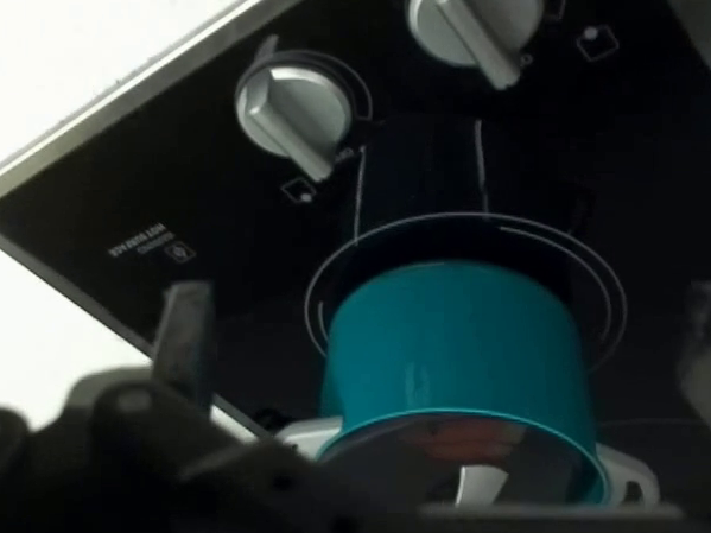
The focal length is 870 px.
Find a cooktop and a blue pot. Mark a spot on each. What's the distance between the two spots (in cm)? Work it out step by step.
Cooktop: at (444, 102), depth ≈ 31.3 cm
Blue pot: at (455, 355), depth ≈ 32.2 cm
Gap in the image plane ≈ 9.3 cm
Depth gap = 32.2 - 31.3 = 0.9 cm
Distance = sqrt(gap in the image plane^2 + depth gap^2) = sqrt(9.3^2 + 0.9^2) = 9.3 cm
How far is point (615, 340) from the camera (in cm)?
39.5
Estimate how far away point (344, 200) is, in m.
0.35
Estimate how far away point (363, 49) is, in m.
0.30
